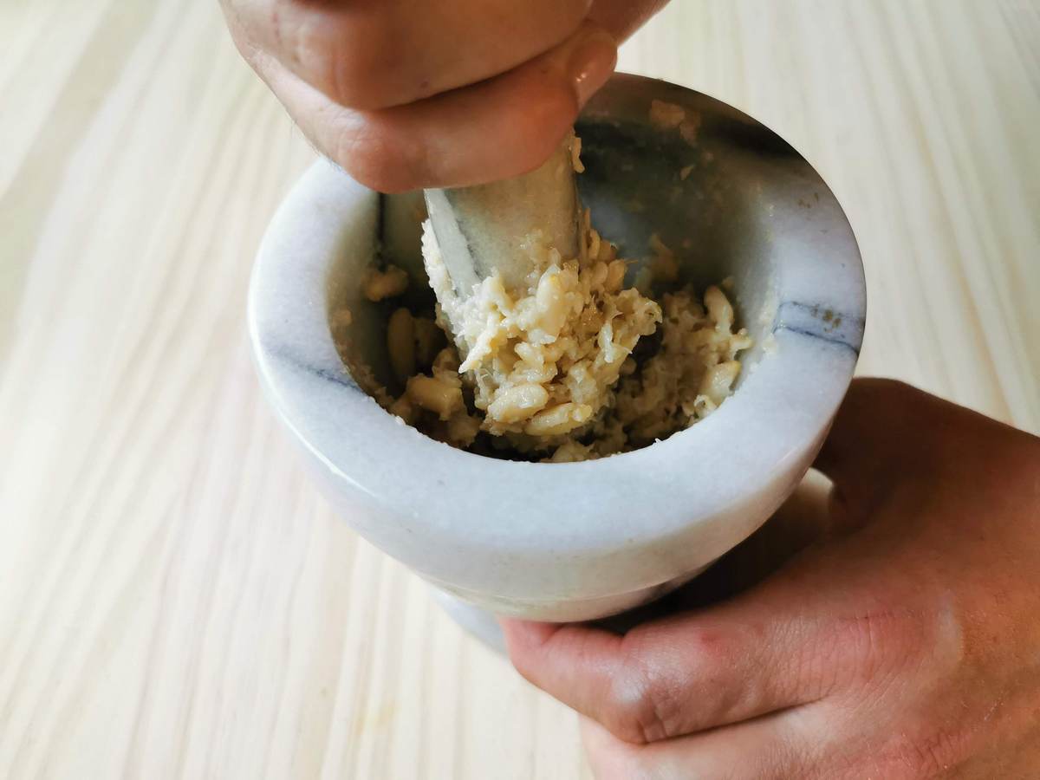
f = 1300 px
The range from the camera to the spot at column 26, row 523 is 0.30m.
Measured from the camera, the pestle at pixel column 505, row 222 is 0.23m away.
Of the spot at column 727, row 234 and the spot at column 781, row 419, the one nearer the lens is the spot at column 781, row 419.
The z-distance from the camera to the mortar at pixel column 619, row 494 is 0.20m.
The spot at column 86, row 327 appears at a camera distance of 0.33m.
